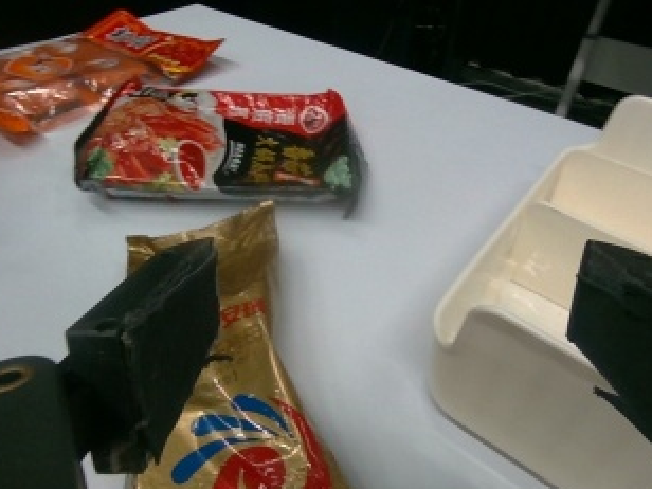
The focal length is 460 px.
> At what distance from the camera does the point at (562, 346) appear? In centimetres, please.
about 13.9 cm
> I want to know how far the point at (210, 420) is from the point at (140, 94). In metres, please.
about 0.300 m
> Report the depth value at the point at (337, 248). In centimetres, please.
about 30.4 cm
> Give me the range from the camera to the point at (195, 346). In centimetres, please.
about 8.3 cm
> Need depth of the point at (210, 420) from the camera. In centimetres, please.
about 17.9 cm
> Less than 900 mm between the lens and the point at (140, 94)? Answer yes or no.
yes
